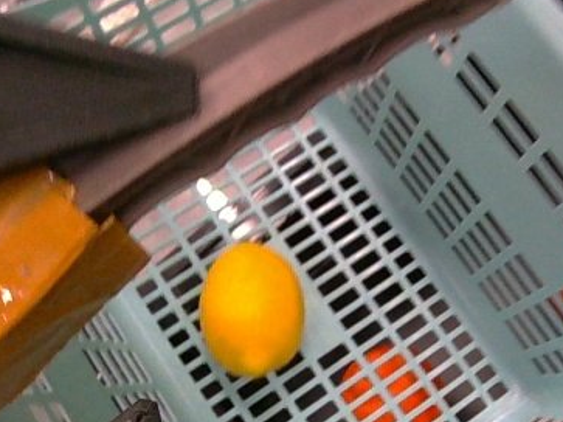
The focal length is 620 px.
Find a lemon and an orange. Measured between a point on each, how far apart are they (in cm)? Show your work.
Lemon: at (252, 294), depth ≈ 37.2 cm
Orange: at (424, 413), depth ≈ 41.9 cm
Gap across the image ≈ 13.6 cm
Depth gap = 41.9 - 37.2 = 4.7 cm
Total distance = sqrt(gap across the image^2 + depth gap^2) = sqrt(13.6^2 + 4.7^2) = 14.4 cm
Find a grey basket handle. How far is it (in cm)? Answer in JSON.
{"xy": [269, 61], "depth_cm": 12.3}
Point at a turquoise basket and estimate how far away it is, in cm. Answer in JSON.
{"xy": [466, 214], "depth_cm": 36.7}
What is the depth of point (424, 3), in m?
0.131
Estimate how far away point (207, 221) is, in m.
0.432
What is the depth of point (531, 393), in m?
0.416
